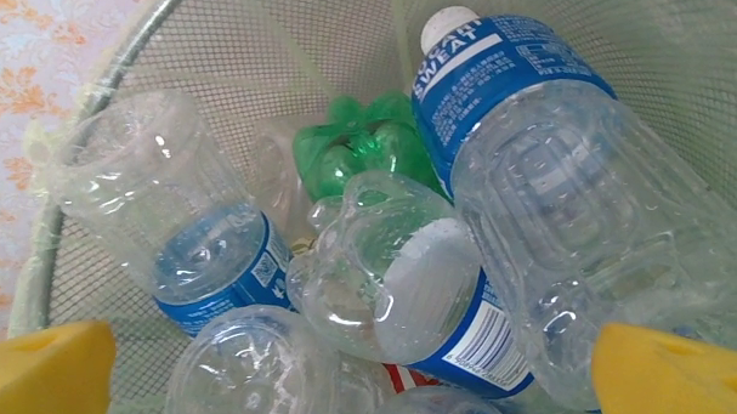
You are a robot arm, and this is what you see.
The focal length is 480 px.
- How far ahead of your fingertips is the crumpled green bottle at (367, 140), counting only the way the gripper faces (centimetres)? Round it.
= 11
